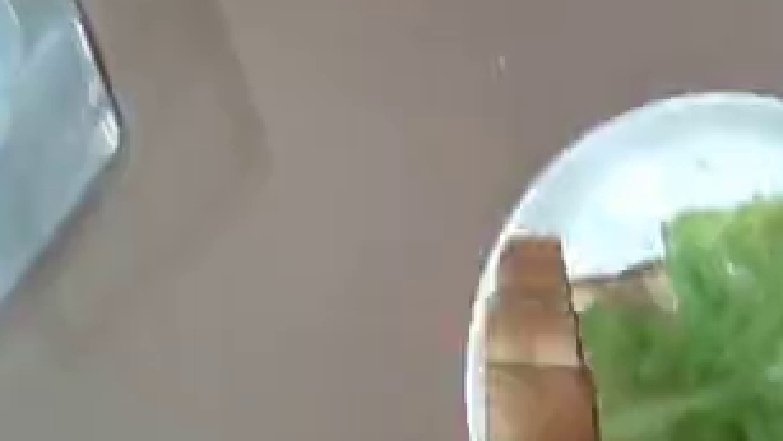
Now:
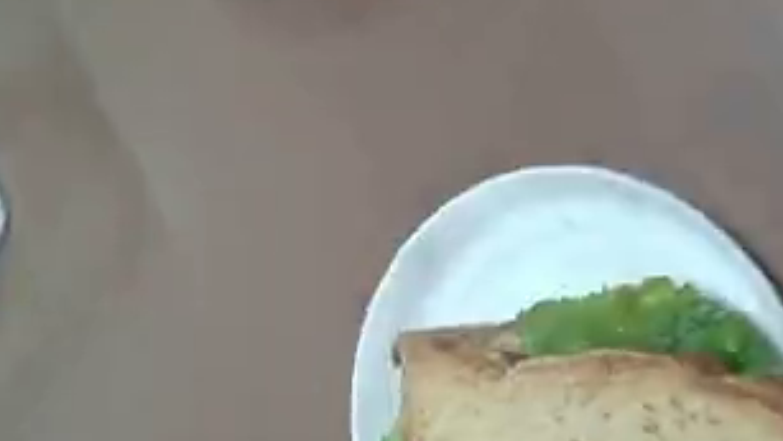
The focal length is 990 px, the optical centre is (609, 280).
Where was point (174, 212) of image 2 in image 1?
[285, 142]
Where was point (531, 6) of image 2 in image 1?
out of view
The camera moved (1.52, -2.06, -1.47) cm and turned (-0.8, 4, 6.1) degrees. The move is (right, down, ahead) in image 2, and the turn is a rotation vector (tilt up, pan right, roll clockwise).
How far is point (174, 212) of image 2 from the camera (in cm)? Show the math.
Same point in image 1: (285, 142)
Lens distortion: small
With the camera's turn undone = (285, 142) rotated by (0.8, -4, -6.1) degrees = (192, 164)
Disparity in y = 164 - 212 = -48 px
Pixels from centre = 164 - 280 = -116 px
Depth = (focal length × move down - pixels from centre × move ahead) / disparity = (990 × (-2.06) - (-116) × (-1.47)) / (-48) = (-2039.4 - 170.52) / (-48) = -2209.92 / (-48) = 46.0 cm
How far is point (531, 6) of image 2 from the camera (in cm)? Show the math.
Same point in image 1: out of view, so can't triangulate
Estimated depth ≈ 35.3 cm
